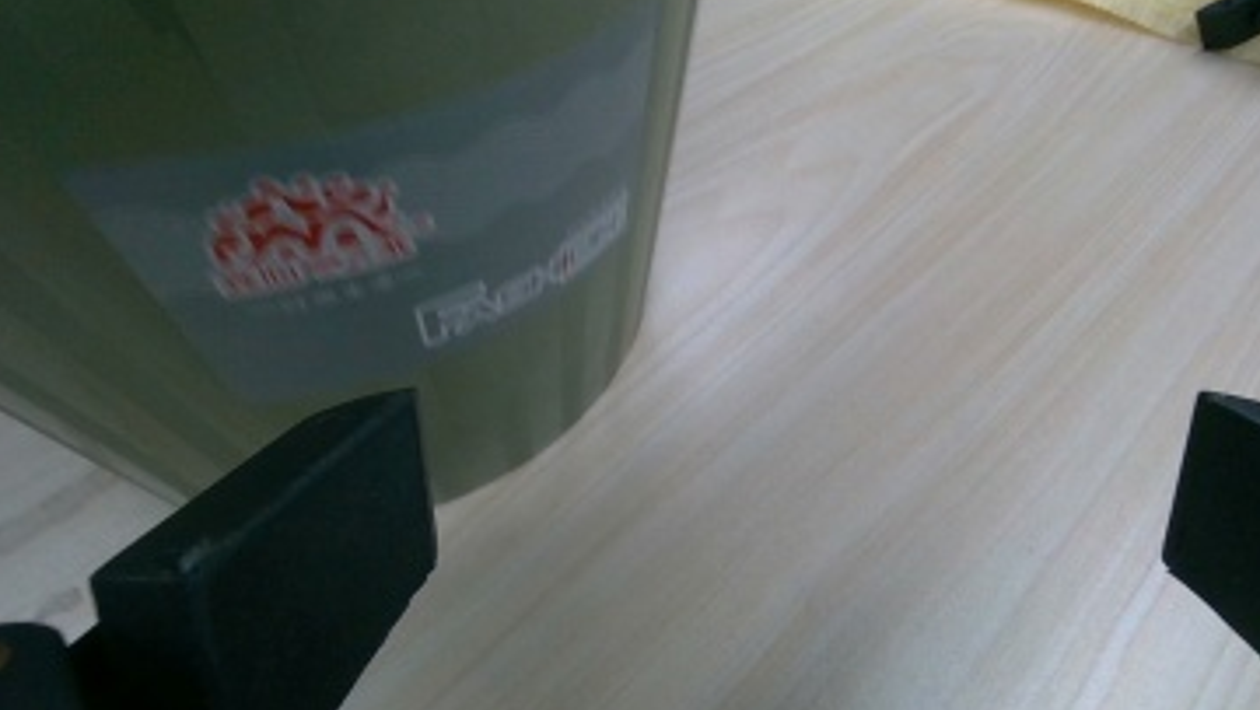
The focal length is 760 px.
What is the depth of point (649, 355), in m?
0.225
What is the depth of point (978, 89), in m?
0.314
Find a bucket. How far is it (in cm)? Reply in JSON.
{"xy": [330, 138], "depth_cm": 9.5}
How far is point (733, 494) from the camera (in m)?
0.204
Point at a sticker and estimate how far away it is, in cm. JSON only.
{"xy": [341, 253], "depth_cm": 11.1}
